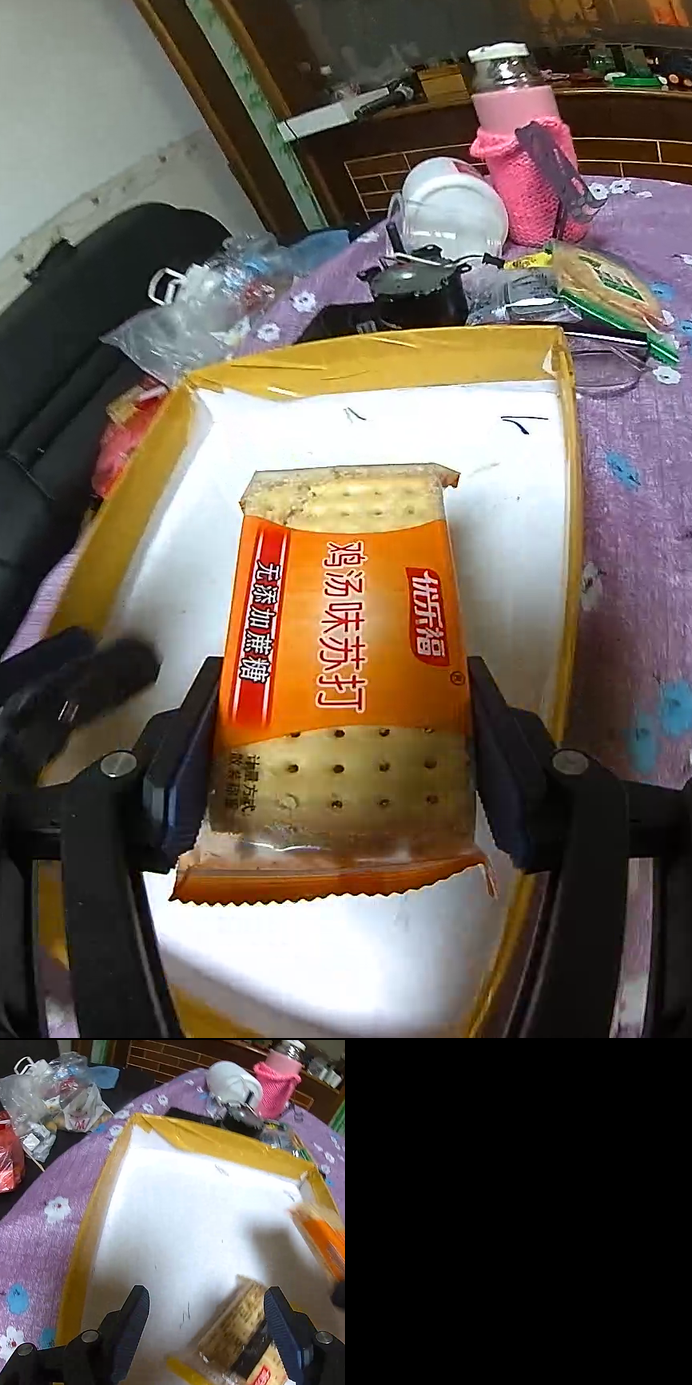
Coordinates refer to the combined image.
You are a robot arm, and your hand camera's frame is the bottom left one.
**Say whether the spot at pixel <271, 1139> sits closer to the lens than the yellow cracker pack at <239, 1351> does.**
no

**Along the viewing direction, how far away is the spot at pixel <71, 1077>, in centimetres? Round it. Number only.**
79

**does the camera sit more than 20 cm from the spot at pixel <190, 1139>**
yes

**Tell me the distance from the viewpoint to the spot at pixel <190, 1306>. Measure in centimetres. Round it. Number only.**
16

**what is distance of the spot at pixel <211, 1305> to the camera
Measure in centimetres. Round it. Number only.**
17

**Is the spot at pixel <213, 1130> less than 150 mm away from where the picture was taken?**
no

